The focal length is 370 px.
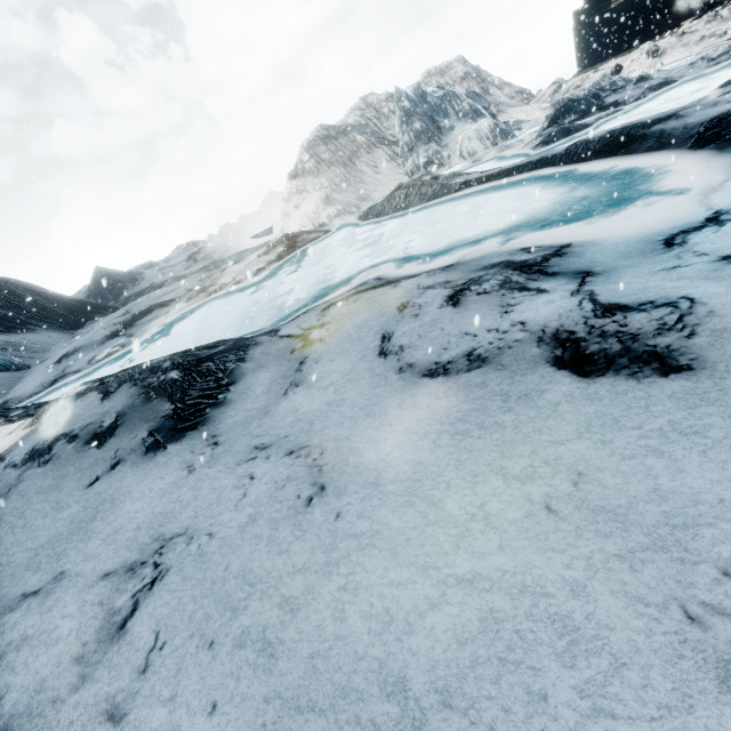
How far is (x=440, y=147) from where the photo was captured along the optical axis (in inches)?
872

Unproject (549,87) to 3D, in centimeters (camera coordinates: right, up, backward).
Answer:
(1293, 1950, -2562)

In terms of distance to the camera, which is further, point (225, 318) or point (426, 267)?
point (225, 318)

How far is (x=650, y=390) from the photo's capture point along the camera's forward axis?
2520 millimetres

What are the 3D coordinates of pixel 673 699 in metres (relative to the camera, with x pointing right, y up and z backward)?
(1.20, -1.31, -1.43)

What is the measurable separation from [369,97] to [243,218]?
36.4 m

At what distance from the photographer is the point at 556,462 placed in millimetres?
2447

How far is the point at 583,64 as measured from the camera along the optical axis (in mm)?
26391

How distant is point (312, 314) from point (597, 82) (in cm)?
1774

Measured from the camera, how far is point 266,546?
9.25 feet

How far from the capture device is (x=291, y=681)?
1.99 m

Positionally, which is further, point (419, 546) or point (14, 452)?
point (14, 452)

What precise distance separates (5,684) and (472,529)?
3.52m

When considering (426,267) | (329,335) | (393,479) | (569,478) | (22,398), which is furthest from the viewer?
(22,398)

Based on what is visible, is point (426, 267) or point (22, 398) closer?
point (426, 267)

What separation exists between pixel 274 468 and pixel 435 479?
5.40ft

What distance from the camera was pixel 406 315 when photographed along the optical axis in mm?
5180

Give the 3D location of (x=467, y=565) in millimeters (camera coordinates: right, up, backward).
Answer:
(605, -1186, -2162)

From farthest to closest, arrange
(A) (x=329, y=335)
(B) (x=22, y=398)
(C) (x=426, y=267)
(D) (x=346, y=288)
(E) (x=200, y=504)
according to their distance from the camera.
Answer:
(B) (x=22, y=398) > (D) (x=346, y=288) > (C) (x=426, y=267) > (A) (x=329, y=335) > (E) (x=200, y=504)

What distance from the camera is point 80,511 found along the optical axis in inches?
168

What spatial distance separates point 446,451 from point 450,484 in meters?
0.33

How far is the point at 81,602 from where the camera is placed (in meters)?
2.99

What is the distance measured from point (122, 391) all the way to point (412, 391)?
533cm
